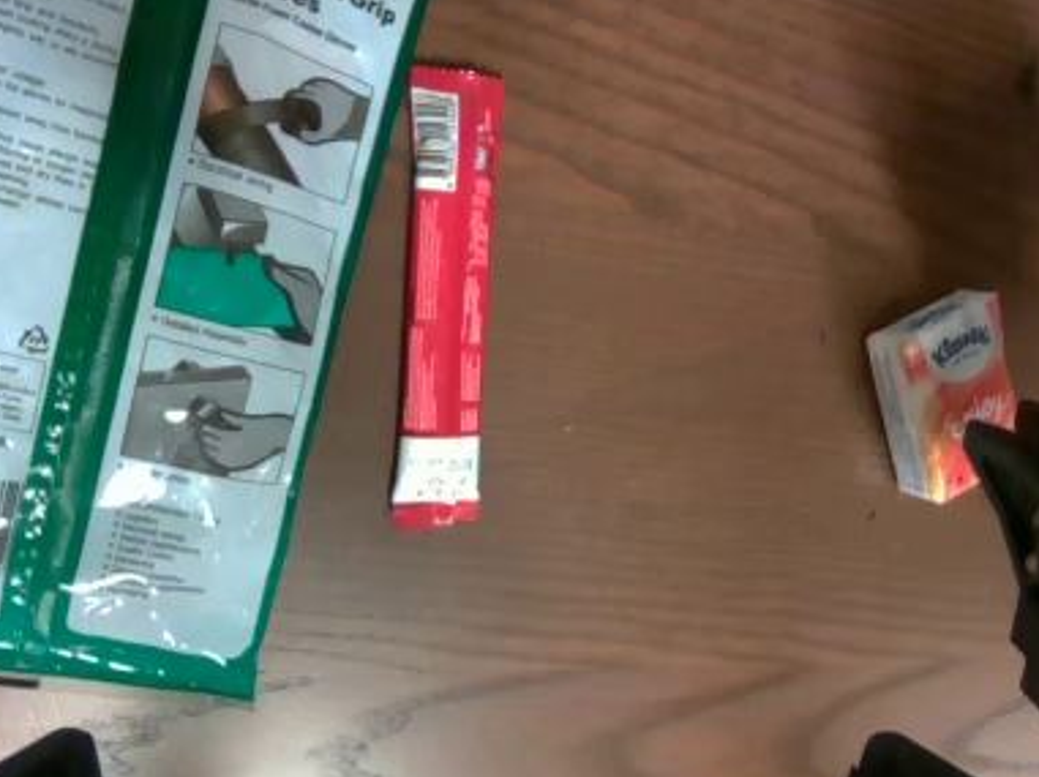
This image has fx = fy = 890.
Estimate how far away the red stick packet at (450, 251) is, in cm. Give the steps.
Real size ≈ 15.6 cm
Edges: (439, 526), (458, 68)
Size in the image = sqrt((458 - 439)^2 + (526 - 68)^2) = 458 px
Depth = focal length * real size / size in the image = 890 * 15.6 / 458 = 30.3 cm
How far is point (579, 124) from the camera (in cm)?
31.4
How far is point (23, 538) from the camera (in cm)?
27.2
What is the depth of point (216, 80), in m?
0.262
